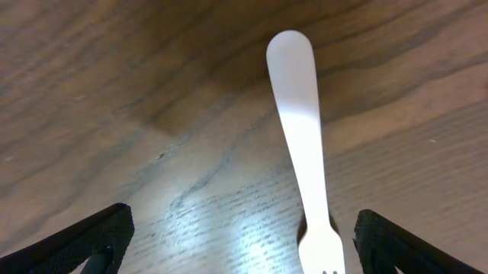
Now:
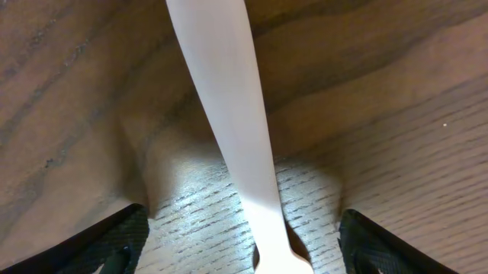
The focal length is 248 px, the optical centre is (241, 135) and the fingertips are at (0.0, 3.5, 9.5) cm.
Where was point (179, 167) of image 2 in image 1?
[254, 163]
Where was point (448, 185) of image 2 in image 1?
[436, 182]
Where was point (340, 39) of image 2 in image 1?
[368, 83]
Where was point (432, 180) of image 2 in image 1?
[425, 179]
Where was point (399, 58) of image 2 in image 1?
[403, 97]
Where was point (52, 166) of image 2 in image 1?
[163, 158]
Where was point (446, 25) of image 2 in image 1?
[432, 78]
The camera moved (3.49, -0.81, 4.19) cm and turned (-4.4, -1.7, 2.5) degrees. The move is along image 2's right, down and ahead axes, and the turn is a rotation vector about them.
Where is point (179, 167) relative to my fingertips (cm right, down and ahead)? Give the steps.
In image 1: (254, 163)
Lens distortion: small
Without the rotation = (254, 163) rotated by (4.4, 1.7, -2.5) degrees = (262, 143)
Parallax in x = 262 - 179 = 83 px
Pixels from centre = 262 - 241 = 21 px
Depth = (focal length * move right - pixels from centre * move ahead) / parallax = (248 * 3.49 - 21 * 4.19) / 83 = (865.52 - 87.99) / 83 = 777.53 / 83 = 9.4 cm
Right of the camera = (x - centre x) * depth / focal length = (179 - 241) * 9.4 / 248 = -2.4 cm
Down from the camera = (y - centre y) * depth / focal length = (167 - 135) * 9.4 / 248 = 1.2 cm
From the fingertips = (right, down, depth) - fingertips = (-2.4, 1.2, 9.4) - (0.0, 3.5, 9.5) = (-2.4, -2.3, -0.1) cm
Between the fingers? no
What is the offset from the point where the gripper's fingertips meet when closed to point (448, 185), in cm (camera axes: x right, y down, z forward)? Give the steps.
In image 1: (436, 182)
Lens distortion: small
Without the rotation = (436, 182) rotated by (4.4, 1.7, -2.5) degrees = (448, 155)
Parallax in y = 155 - 185 = -30 px
Pixels from centre = 155 - 135 = 20 px
Depth = (focal length * move down - pixels from centre * move ahead) / parallax = (248 * (-0.81) - 20 * 4.19) / (-30) = (-200.88 - 83.8) / (-30) = -284.68 / (-30) = 9.5 cm
Right of the camera = (x - centre x) * depth / focal length = (448 - 241) * 9.5 / 248 = 7.9 cm
Down from the camera = (y - centre y) * depth / focal length = (185 - 135) * 9.5 / 248 = 1.9 cm
From the fingertips = (right, down, depth) - fingertips = (7.9, 1.9, 9.5) - (0.0, 3.5, 9.5) = (7.9, -1.6, 0.0) cm
Between the fingers? no
